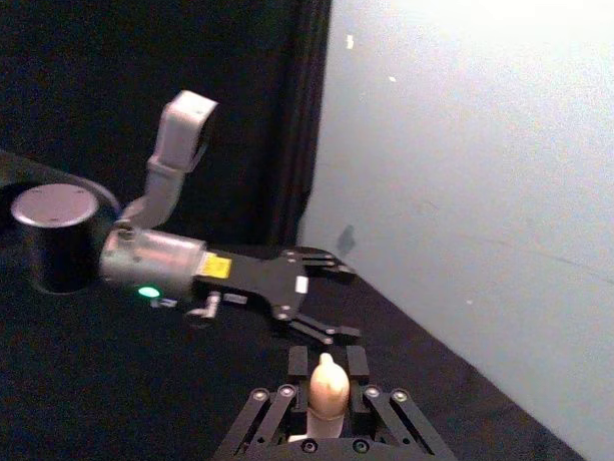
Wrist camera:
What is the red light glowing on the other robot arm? The glowing light on the other robot arm is green, not red.
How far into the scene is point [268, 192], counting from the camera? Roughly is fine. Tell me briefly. Looks like 102 cm.
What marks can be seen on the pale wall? Small chips, faint scratches and a smudge
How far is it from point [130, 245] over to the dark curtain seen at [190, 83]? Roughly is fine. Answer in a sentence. They're about 63 cm apart.
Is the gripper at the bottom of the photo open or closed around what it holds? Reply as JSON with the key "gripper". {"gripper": "closed"}
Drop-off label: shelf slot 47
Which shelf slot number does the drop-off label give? The label gives shelf slot 47.
